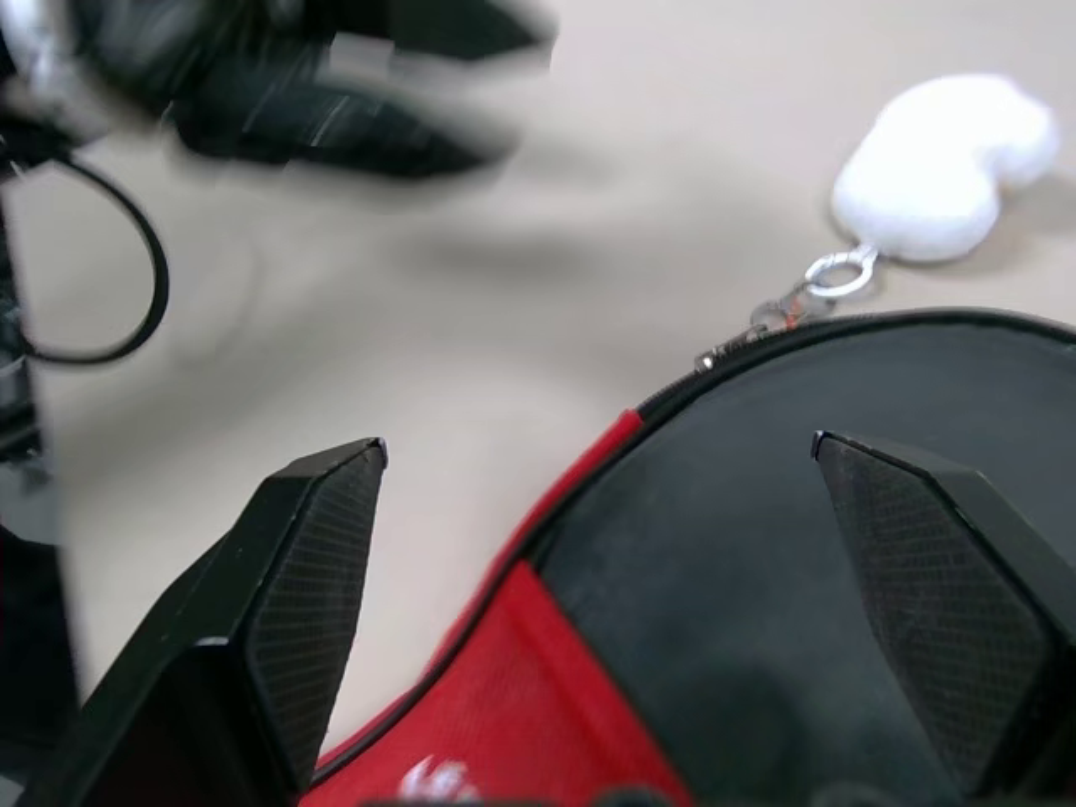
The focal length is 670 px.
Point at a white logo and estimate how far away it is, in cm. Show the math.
Location: (446, 782)
Endpoints: (402, 779), (466, 779)
Span in the image = 466 - 402 = 64 px
Actual span ~ 1.5 cm
Depth = focal length * actual span / span in the image = 670 * 1.5 / 64 = 15.7 cm
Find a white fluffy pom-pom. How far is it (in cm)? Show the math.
Location: (917, 194)
Endpoints: (883, 110), (998, 216)
Span in the image = sqrt((998 - 883)**2 + (216 - 110)**2) = 156 px
Actual span ~ 5.5 cm
Depth = focal length * actual span / span in the image = 670 * 5.5 / 156 = 23.6 cm
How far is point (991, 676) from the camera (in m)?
0.07
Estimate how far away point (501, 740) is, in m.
0.16
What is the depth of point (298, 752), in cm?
6.9
